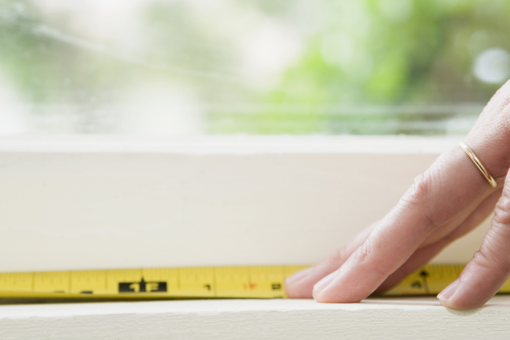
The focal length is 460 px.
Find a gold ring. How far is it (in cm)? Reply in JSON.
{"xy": [477, 163], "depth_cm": 15.4}
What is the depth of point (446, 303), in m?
0.149
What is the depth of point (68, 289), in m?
0.188
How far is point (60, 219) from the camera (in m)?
0.195
